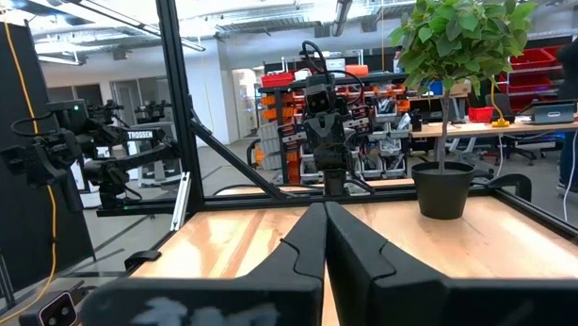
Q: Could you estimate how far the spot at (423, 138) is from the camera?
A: 258.9 cm
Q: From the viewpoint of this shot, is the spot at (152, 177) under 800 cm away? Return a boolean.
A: true
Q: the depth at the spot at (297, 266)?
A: 6.2 cm
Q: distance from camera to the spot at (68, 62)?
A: 472.4 cm
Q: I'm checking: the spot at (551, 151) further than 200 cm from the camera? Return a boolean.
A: true
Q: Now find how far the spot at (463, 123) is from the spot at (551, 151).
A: 197.6 cm
